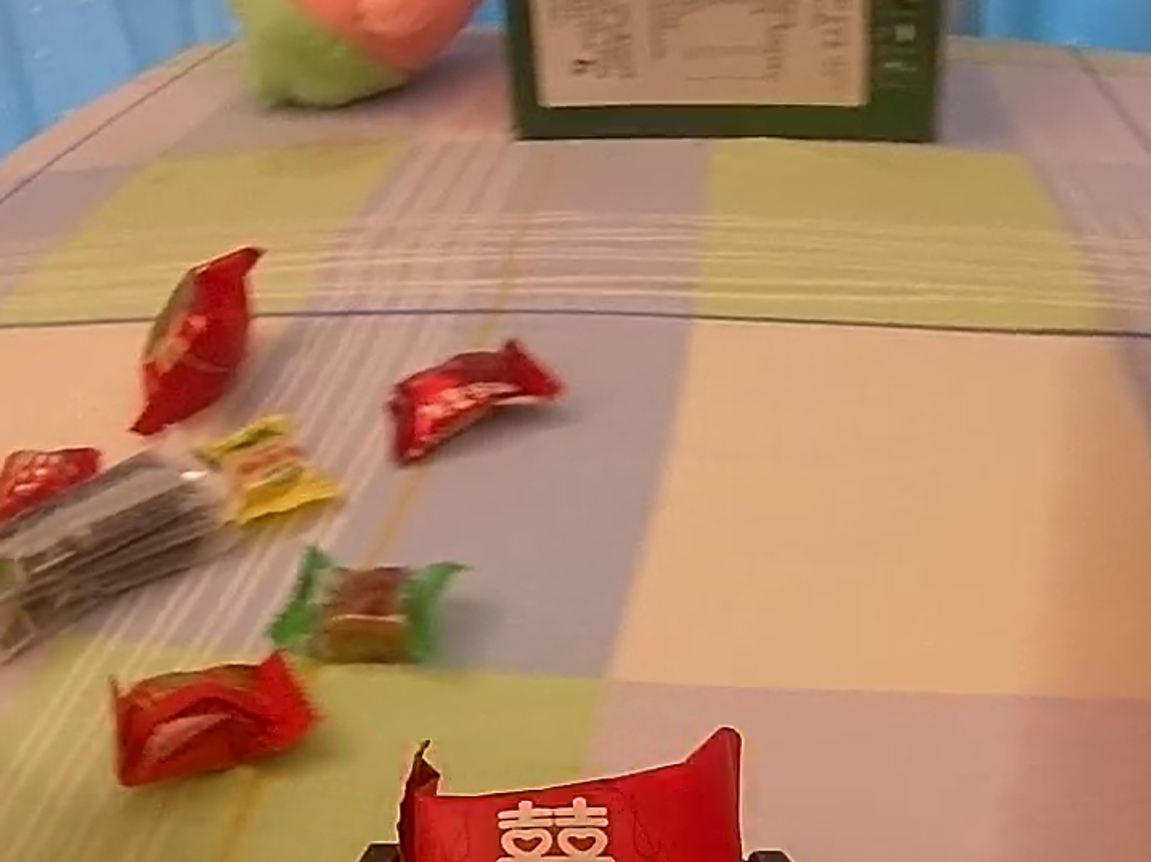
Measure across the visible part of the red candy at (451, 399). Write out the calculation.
True size ≈ 4.8 cm
Opposite edges: (394, 425), (538, 361)
Apparent size = √((538 − 394)² + (425 − 361)²) = 158 px
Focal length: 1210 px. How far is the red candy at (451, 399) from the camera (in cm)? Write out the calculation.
Depth = focal length × true size ÷ apparent size = 1210 × 4.8 ÷ 158 = 36.8 cm
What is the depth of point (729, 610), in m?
0.295
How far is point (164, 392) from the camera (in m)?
0.372
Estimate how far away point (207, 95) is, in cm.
68.4
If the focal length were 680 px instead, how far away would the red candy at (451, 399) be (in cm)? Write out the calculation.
Depth = focal length × true size ÷ apparent size = 680 × 4.8 ÷ 158 = 20.7 cm
